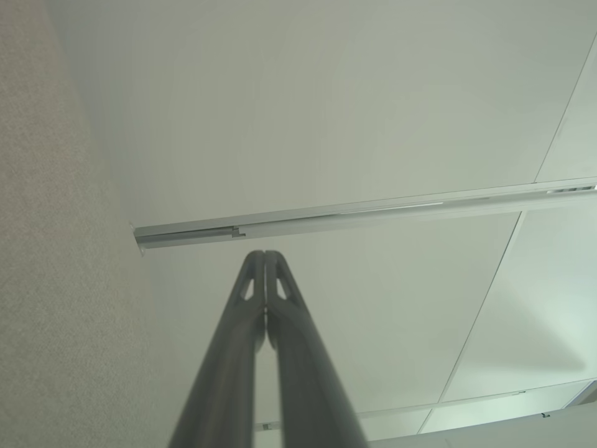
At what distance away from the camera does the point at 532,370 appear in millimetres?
1388

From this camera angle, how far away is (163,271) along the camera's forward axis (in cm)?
76.1

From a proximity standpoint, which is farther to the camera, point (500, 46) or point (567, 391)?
point (567, 391)

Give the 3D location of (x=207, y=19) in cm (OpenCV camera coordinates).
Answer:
(-15.1, -33.8, 50.2)

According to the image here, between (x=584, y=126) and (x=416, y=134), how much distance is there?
17.19 inches

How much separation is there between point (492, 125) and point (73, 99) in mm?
796

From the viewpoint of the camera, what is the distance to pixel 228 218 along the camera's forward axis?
71.8 cm

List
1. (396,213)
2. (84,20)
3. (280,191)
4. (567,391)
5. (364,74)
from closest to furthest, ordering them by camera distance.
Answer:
(84,20), (364,74), (280,191), (396,213), (567,391)

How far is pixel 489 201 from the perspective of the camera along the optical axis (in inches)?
32.75

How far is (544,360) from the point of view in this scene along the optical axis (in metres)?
1.36

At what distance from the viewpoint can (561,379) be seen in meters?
1.50

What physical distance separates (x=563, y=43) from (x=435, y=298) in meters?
0.71

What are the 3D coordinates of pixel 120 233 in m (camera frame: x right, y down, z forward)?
(-0.210, 0.011, 0.342)

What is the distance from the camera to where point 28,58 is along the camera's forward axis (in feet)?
0.72

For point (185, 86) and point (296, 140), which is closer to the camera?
point (185, 86)

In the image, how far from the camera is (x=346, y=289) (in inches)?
35.78

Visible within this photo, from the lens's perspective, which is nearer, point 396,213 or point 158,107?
point 158,107

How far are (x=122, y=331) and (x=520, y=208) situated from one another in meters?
0.96

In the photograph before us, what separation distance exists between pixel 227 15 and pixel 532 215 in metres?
0.91

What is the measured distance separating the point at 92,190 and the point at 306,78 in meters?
0.44

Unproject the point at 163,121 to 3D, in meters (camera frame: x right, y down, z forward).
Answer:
(-0.258, -0.196, 0.568)

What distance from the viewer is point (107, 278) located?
0.954ft

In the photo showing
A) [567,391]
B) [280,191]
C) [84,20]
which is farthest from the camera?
[567,391]
